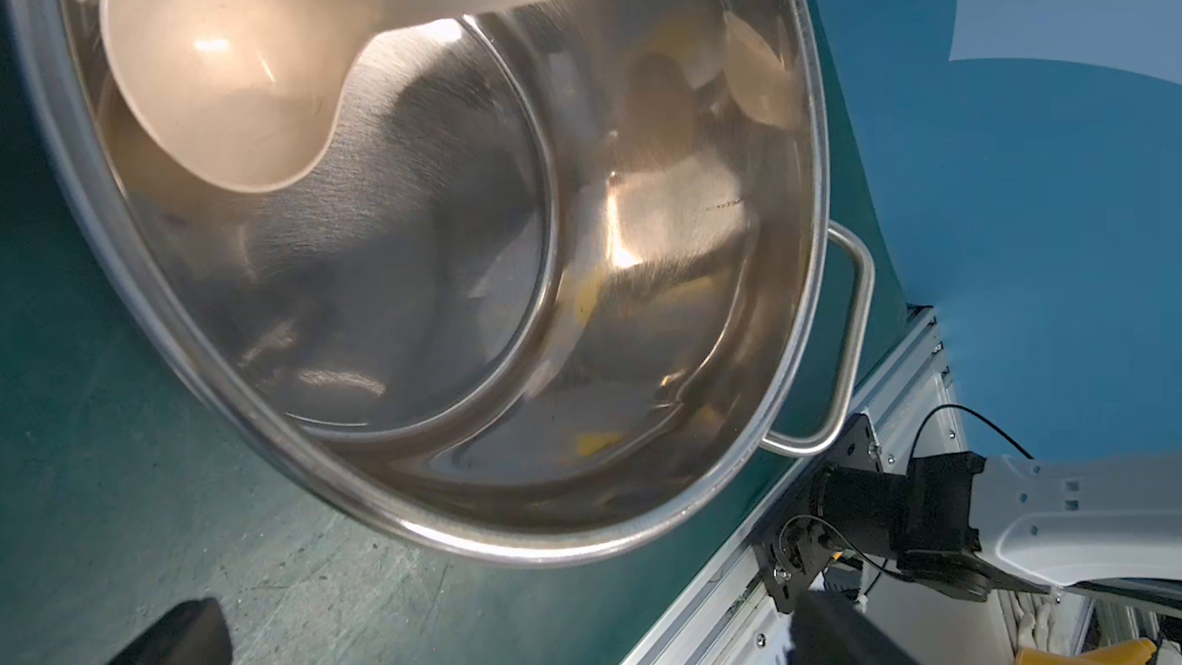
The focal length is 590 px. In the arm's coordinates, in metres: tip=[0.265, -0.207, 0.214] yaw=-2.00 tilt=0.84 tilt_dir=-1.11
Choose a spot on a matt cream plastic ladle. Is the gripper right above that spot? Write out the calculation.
Matt cream plastic ladle: pixel (226, 68)
Spot straight below the gripper: (441, 550)
Error right in the image ≈ -0.029 m
Error up in the image ≈ 0.128 m
Image right, in the arm's axes = (cos(yaw), sin(yaw)) = (cos(-2.00), sin(-2.00)) = (-0.416, -0.909)
Image up, in the arm's axes = (-sin(yaw), cos(yaw)) = (0.909, -0.416)
Move = error right * image right + error up * image up = -0.029 * (-0.416, -0.909) + 0.128 * (0.909, -0.416) = (0.128, -0.027) m
Target = tip + move = (0.265, -0.207) + (0.128, -0.027) = (0.393, -0.234) m
Length of the move = sqrt(0.128^2 + (-0.027)^2) = 0.131 m
Lined up (within 0.02 m)? 0.131 >= 0.02, so no
